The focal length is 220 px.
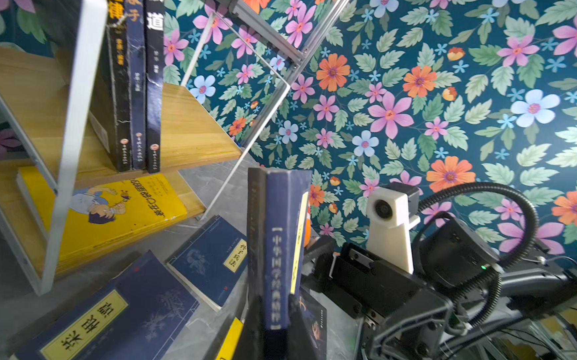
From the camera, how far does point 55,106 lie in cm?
23.0

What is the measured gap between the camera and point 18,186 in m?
0.298

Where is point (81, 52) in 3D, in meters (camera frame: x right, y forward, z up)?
(-0.127, 0.129, 0.073)

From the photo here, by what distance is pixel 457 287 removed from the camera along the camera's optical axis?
267 millimetres

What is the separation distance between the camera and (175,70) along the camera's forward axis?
20.33 inches

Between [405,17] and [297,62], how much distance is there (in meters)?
0.352

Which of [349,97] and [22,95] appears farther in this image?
[349,97]

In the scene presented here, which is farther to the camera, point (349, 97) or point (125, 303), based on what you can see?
point (349, 97)

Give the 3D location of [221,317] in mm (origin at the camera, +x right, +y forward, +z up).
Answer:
(-128, 412, -243)

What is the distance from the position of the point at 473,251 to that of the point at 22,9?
2.069 feet

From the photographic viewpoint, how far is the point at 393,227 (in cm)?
23.7

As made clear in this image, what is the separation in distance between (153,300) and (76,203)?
18.7 cm

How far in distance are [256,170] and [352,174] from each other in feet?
2.649

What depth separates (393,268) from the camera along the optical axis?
23.2 centimetres

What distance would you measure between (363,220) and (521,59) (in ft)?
1.959

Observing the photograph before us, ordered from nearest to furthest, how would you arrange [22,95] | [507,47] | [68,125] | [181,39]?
[68,125] < [22,95] < [181,39] < [507,47]

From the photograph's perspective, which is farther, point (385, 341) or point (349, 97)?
point (349, 97)

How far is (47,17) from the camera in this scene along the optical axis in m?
0.182

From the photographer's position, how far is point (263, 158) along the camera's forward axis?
0.996 meters

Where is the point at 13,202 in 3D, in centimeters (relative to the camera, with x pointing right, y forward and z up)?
(-38.2, 28.5, -2.9)

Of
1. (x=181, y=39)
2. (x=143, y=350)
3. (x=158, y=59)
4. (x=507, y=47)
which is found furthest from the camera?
(x=507, y=47)

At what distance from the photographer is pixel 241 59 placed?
0.647 m

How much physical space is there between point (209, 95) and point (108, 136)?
48.9 cm
